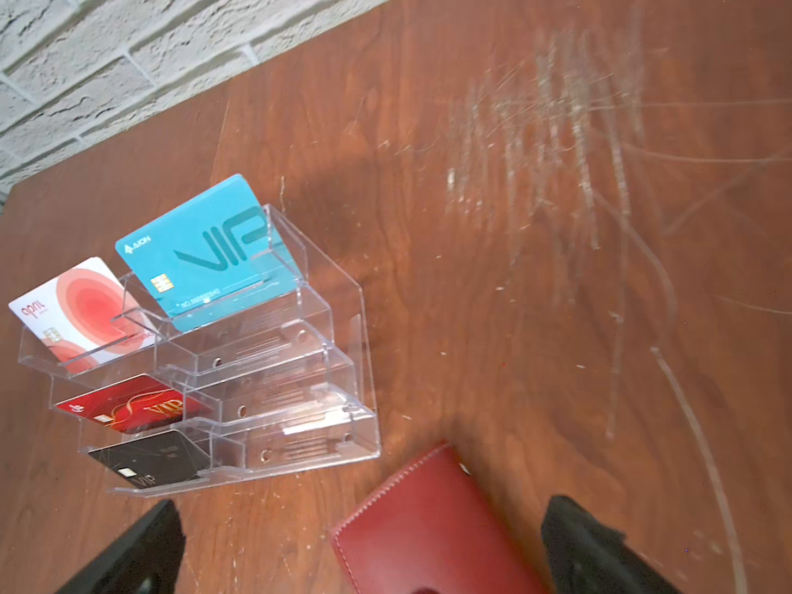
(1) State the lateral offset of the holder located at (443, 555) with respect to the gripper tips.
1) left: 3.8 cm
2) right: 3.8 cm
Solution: 2)
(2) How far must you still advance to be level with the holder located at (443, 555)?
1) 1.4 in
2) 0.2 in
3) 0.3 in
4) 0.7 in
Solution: 1)
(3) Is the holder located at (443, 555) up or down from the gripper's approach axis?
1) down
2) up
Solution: 1)
